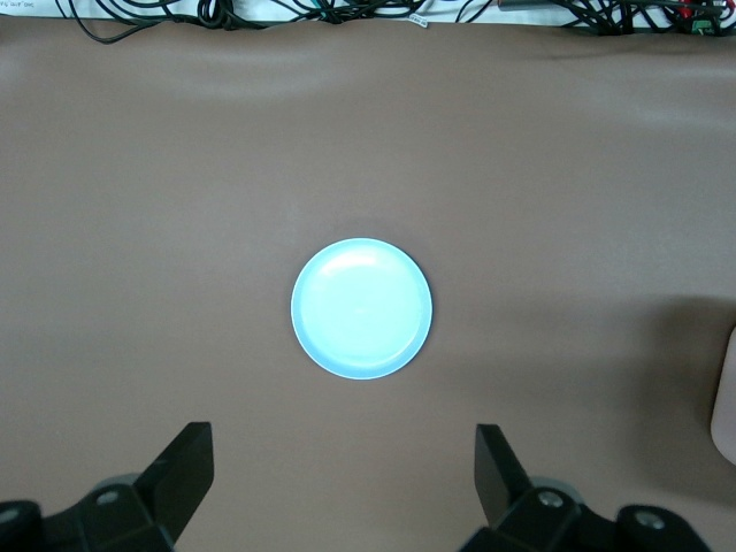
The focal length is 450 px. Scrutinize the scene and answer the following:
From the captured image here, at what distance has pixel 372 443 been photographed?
23.75 inches

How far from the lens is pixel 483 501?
137mm

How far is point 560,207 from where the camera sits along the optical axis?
1.886 feet

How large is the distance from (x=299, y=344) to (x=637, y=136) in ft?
1.699

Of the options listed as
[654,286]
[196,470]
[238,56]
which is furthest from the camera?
[238,56]

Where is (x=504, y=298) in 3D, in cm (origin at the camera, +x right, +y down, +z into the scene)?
(17.4, 2.3, 58.4)

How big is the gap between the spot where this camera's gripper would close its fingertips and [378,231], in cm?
45.3

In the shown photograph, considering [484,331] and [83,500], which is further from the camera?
[484,331]

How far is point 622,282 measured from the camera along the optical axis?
1.865 ft

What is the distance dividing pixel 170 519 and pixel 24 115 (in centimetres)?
75.6

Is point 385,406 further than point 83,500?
Yes

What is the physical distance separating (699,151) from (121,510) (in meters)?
0.690

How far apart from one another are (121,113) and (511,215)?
563mm

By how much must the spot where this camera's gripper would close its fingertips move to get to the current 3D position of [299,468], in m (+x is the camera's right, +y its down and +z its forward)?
(-0.089, 0.197, 0.450)

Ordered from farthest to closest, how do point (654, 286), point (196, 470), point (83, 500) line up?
point (654, 286) > point (196, 470) > point (83, 500)

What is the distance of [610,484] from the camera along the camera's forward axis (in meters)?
0.574

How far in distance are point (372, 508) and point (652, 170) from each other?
22.72 inches

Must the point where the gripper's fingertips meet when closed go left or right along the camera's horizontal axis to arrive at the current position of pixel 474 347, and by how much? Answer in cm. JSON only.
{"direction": "right", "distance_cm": 14.6}

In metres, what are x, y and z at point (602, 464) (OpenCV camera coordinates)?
(0.299, 0.238, 0.574)

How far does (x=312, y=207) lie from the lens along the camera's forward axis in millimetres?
607

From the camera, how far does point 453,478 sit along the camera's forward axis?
59.3cm

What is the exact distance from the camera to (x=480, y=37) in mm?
581

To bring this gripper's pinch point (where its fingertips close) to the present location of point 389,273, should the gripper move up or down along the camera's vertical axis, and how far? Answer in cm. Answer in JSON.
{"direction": "up", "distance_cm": 7.3}

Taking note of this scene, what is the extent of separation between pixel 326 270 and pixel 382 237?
0.287 feet

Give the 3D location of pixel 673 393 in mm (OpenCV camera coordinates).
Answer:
(385, 144, 564)

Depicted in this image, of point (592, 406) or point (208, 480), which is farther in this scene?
point (592, 406)

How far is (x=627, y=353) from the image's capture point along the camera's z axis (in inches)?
22.41
